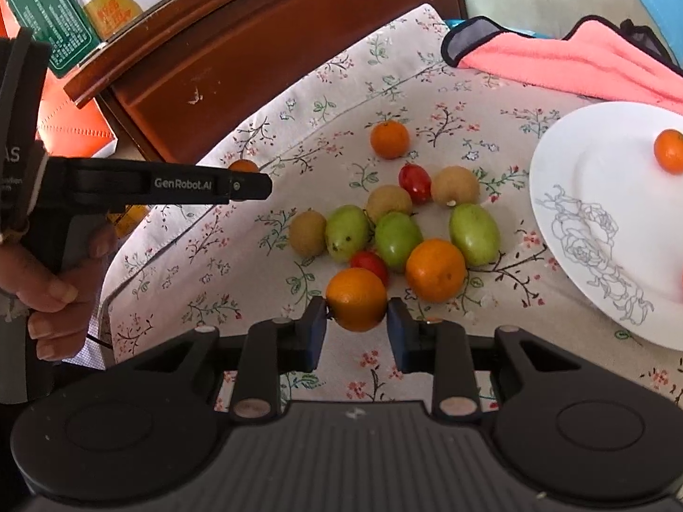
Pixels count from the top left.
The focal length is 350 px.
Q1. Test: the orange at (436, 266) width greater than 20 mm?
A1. Yes.

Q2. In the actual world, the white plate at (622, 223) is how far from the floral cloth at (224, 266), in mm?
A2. Best guess: 278 mm.

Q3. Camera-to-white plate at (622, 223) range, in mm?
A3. 166 mm.

